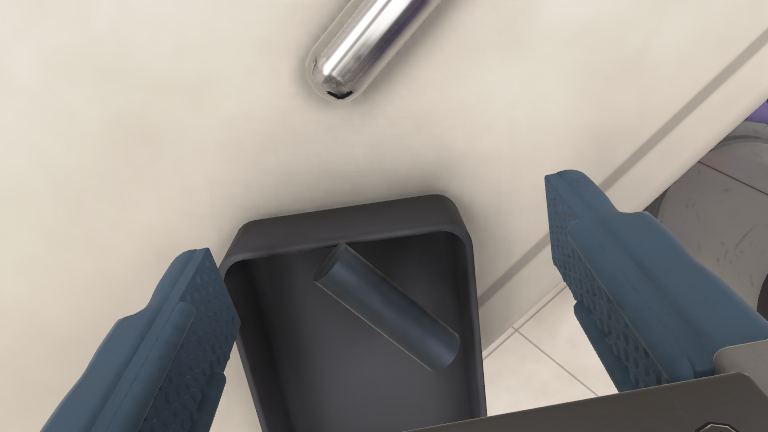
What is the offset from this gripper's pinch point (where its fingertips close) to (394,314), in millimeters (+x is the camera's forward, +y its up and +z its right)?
(21, -22, 4)

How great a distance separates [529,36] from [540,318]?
3.297 feet

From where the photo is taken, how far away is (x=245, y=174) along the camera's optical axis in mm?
206

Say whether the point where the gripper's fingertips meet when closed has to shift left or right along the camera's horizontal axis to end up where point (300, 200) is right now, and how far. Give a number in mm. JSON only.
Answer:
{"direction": "left", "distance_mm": 33}

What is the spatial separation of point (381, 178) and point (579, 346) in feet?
3.51

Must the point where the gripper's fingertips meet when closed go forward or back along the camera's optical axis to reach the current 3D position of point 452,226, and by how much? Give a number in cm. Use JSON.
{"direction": "forward", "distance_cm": 2.7}

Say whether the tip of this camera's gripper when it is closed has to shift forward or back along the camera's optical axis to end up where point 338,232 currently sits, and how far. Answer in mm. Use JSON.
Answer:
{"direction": "forward", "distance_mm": 32}

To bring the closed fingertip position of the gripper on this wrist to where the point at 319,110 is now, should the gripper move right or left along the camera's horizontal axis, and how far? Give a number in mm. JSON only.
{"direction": "left", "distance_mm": 24}

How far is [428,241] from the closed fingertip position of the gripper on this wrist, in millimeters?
66

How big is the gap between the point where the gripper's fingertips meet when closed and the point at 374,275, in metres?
0.02

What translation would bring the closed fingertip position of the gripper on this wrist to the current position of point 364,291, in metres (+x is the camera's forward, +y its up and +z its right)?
(0.017, -0.014, -0.006)

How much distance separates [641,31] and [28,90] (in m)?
0.22

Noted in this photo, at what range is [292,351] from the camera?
0.23 m

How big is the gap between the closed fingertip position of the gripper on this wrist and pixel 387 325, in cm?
3.3

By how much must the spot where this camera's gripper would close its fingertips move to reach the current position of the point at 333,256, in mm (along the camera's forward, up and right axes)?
(21, -3, -16)

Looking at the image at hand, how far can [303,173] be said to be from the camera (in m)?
0.21

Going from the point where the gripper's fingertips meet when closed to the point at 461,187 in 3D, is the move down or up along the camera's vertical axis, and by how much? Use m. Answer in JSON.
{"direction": "up", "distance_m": 0.022}

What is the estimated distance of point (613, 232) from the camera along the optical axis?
0.360 ft

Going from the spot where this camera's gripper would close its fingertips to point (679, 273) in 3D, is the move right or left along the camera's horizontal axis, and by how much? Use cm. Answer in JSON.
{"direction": "right", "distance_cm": 5.3}

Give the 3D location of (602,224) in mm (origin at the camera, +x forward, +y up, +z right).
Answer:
(114, -2, 47)
